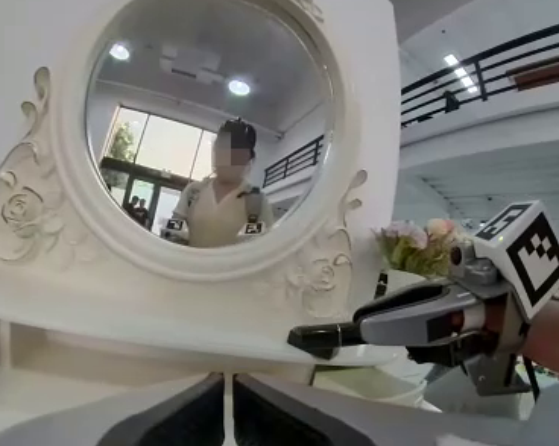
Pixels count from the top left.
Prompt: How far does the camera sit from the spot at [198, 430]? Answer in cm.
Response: 6.0

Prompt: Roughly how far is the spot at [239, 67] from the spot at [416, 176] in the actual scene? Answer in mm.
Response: 3179

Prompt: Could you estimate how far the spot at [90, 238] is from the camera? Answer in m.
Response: 0.252

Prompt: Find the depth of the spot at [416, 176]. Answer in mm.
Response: 2962

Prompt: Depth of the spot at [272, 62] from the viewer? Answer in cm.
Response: 44.7

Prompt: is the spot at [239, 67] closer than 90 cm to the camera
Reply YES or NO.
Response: YES.

